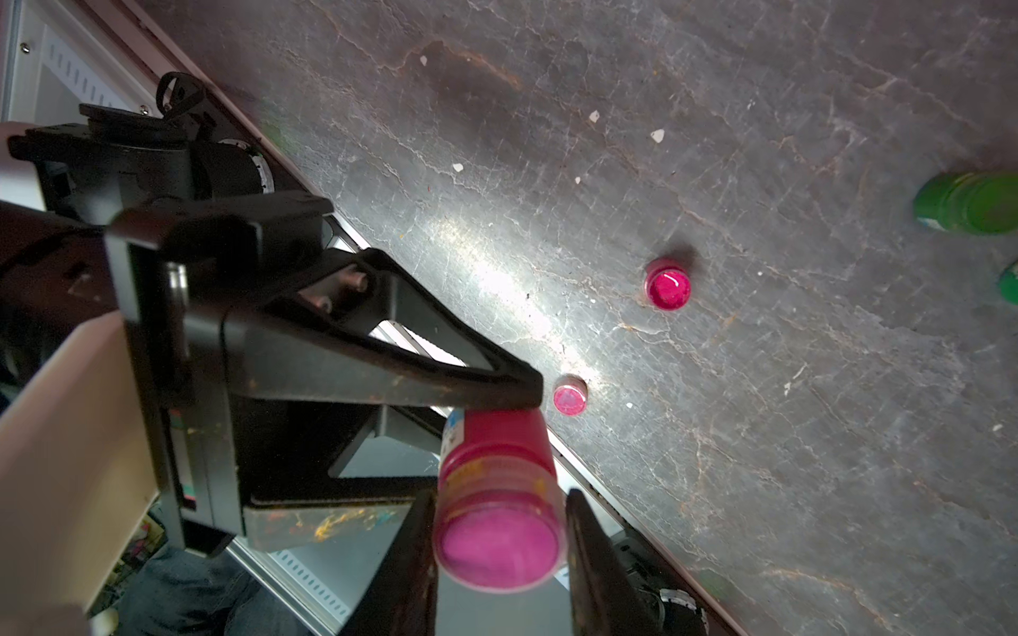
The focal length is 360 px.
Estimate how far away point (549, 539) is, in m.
0.085
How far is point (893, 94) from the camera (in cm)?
22.5
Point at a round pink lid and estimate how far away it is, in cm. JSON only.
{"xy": [499, 542], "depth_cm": 8.5}
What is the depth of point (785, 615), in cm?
36.5
